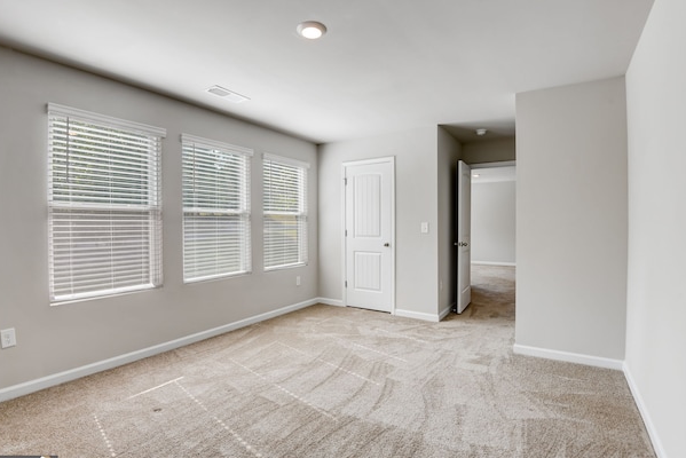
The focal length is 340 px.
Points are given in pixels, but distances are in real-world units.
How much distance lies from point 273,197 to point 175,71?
2.03 m

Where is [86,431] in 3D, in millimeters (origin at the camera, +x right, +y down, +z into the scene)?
(-1550, 1225, 2100)

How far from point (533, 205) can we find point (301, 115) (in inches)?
104

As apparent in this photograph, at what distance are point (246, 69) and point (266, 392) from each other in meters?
2.54

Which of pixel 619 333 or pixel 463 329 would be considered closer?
pixel 619 333

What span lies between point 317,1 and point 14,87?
230 centimetres

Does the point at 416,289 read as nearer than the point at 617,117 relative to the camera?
No

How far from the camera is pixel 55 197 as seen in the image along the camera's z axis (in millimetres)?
2728

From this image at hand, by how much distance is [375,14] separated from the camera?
208 centimetres

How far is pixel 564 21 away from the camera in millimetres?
2130

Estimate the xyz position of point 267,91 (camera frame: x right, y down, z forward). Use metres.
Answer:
(-0.71, -1.30, 3.29)

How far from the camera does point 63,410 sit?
7.67 ft

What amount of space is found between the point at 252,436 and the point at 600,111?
3661 mm

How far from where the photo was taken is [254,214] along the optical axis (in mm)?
4378

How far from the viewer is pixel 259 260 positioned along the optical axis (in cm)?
443

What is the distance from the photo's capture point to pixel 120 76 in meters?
2.97

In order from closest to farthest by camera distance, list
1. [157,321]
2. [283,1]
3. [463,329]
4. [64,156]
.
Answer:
[283,1]
[64,156]
[157,321]
[463,329]

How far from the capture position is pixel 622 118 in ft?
9.31

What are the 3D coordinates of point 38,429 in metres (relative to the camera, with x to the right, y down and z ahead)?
(-1.85, 1.22, 2.12)

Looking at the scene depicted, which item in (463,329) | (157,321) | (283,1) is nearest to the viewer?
(283,1)

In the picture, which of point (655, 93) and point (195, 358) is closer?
point (655, 93)

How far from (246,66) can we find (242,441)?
2658 mm

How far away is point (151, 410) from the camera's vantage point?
7.65 feet
